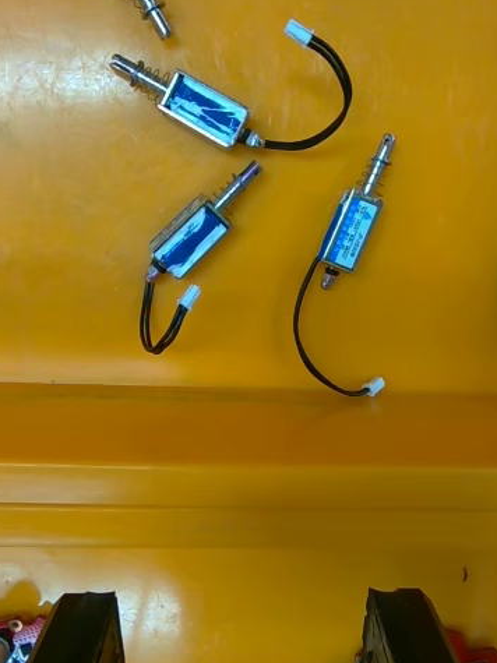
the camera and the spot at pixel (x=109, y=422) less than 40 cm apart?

yes

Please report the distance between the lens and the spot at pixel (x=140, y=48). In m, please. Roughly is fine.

approx. 0.21 m

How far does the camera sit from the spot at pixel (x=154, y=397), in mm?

approx. 227 mm

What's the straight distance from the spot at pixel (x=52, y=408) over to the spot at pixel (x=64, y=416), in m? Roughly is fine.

approx. 0.01 m

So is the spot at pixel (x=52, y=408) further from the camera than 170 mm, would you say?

yes

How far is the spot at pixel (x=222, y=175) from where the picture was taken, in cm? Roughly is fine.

approx. 22 cm

